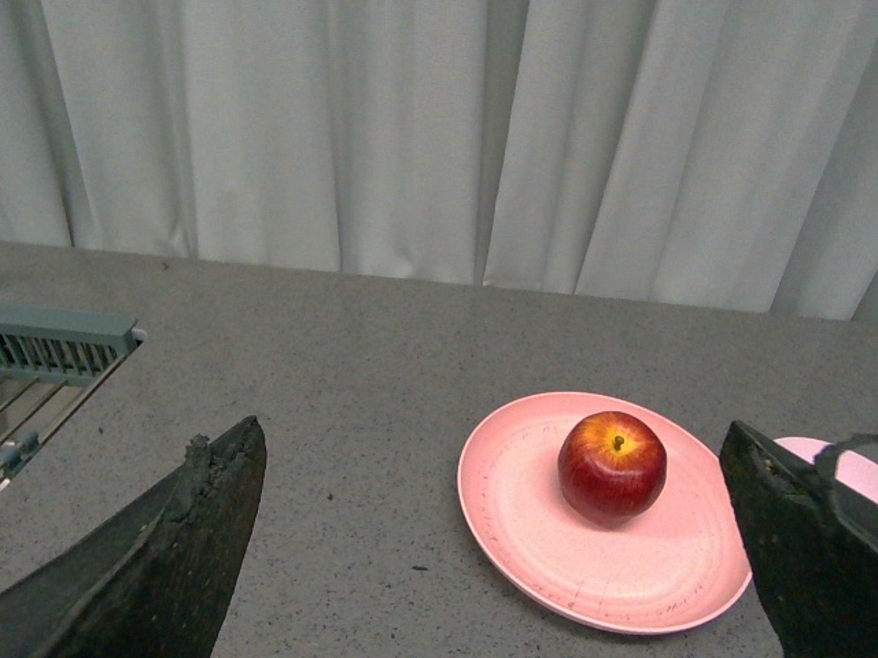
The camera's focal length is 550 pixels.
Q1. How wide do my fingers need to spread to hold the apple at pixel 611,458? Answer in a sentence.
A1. That'd be about 76mm.

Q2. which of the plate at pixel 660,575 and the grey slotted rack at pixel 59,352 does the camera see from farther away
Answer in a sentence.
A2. The grey slotted rack is the farther one.

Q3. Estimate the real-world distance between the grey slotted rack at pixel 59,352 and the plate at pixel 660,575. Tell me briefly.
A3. 679mm

